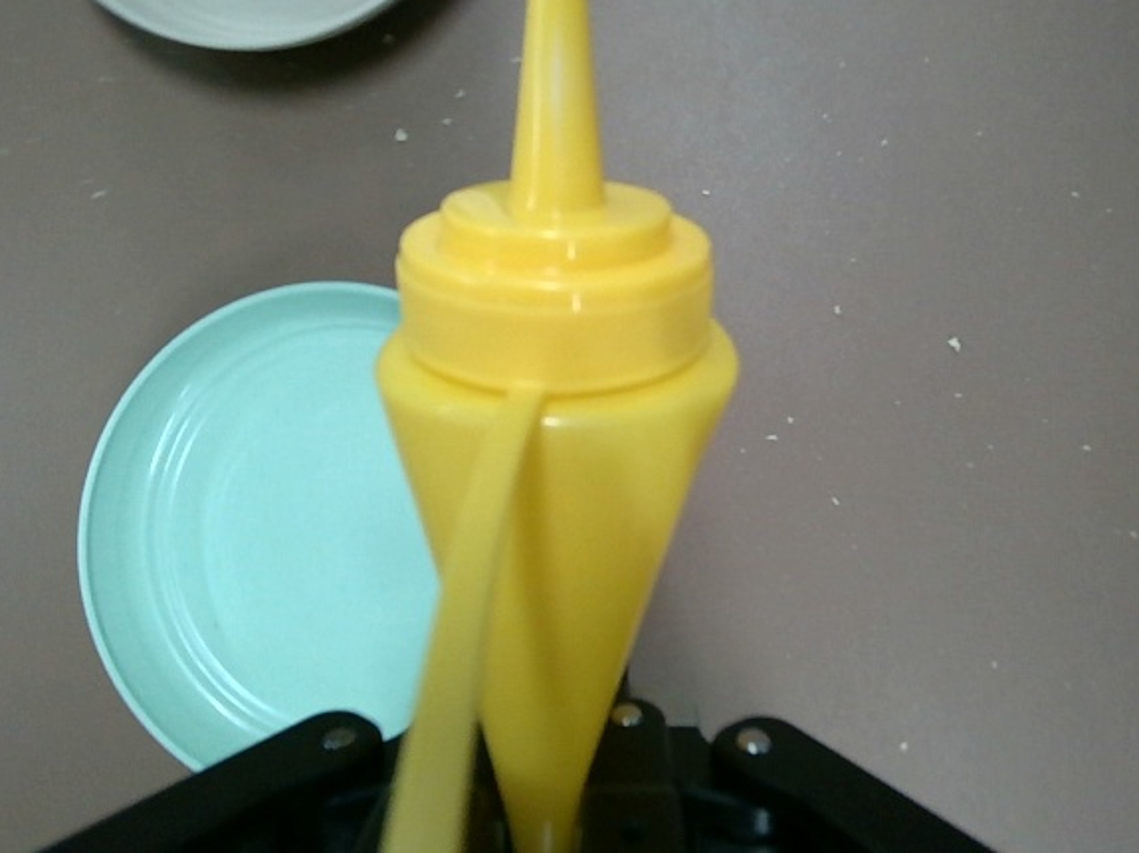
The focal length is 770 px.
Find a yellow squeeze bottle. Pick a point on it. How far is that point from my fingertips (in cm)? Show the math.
Where the fingertips would meet: at (574, 660), depth ≈ 16.4 cm
Yellow squeeze bottle: at (555, 280), depth ≈ 7.6 cm
Ahead = object depth − fingertip depth = 7.6 − 16.4 = -8.8 cm
Right of the fingertips ≈ 0.4 cm
Down from the fingertips ≈ -7.0 cm
Straight-line distance = √(ahead² + right² + down²) = √((-8.8)² + 0.4² + (-7.0)²) = 11.3 cm
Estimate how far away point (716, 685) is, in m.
0.299
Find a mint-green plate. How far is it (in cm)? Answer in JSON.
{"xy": [256, 574], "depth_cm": 31.0}
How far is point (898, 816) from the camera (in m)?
0.094
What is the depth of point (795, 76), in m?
0.302
